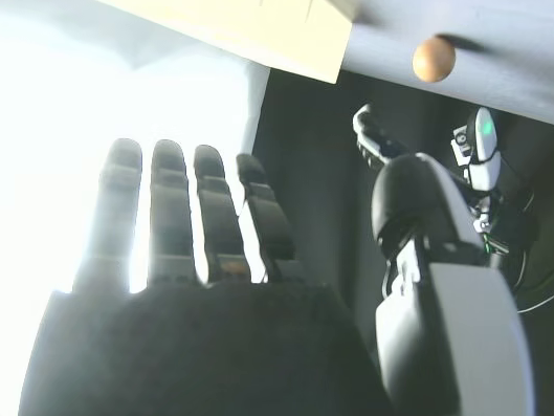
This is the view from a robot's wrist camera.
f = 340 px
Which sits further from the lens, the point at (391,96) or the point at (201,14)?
The point at (391,96) is the more distant one.
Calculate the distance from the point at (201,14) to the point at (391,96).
75.0 cm
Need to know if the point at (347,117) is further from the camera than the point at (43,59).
yep
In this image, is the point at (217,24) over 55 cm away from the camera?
nope
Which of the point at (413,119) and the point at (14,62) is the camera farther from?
I'd go with the point at (413,119).
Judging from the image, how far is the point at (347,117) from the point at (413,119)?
My estimate is 16.9 cm.
